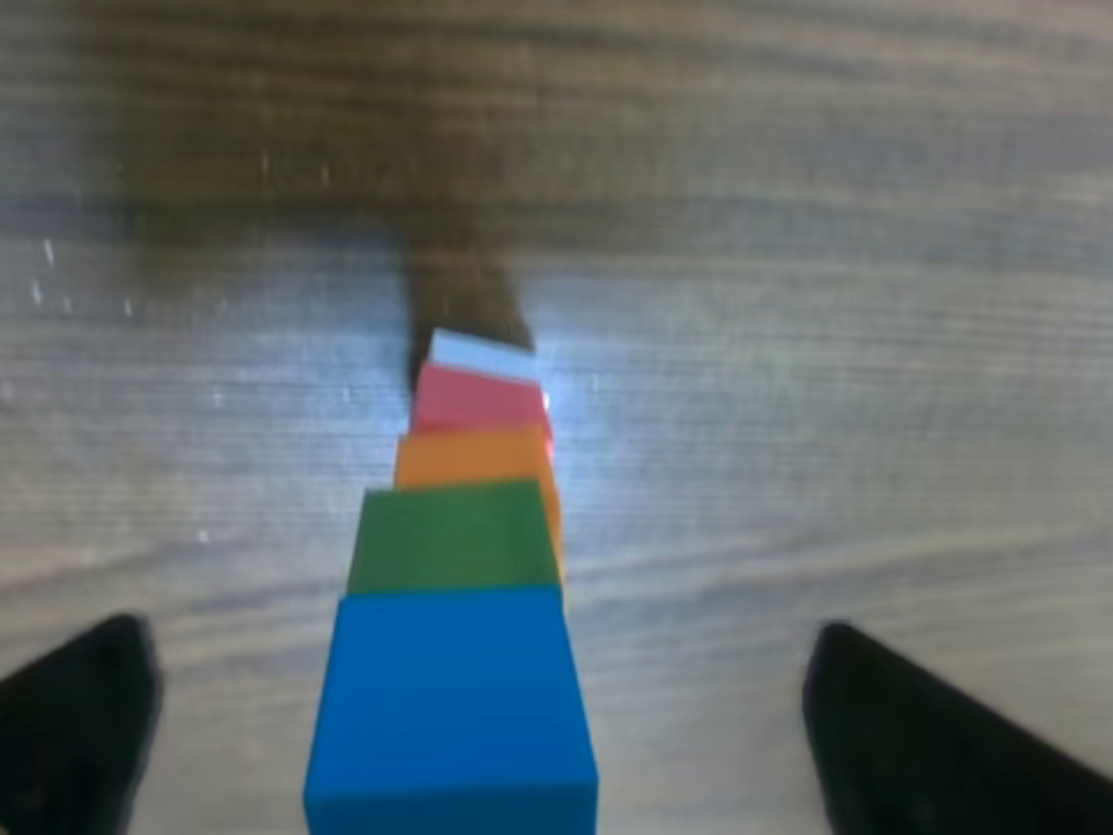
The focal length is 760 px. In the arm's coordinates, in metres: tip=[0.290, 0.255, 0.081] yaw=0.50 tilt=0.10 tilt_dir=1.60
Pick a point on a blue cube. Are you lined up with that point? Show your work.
Blue cube: at (450, 754)
Where the gripper would land: (478, 658)
Gap right in the image ≈ -0.003 m
Gap up in the image ≈ 0.006 m (measured in the arm's xy plane; from this camera angle, the point appears below the landing spot)
Image right, in the arm's axes = (cos(yaw), sin(yaw)) = (cos(0.50), sin(0.50)) = (0.878, 0.479)
Image up, in the arm's axes = (-sin(yaw), cos(yaw)) = (-0.479, 0.878)
Move = gap right · image right + gap up · image up = -0.003 · (0.878, 0.479) + 0.006 · (-0.479, 0.878) = (-0.006, 0.004) m
Goal = tip + move = (0.290, 0.255) + (-0.006, 0.004) = (0.284, 0.259) m
Distance to move = √((-0.006)² + 0.004²) = 0.007 m
Lined up (within 0.02 m)? 0.007 < 0.02, so yes
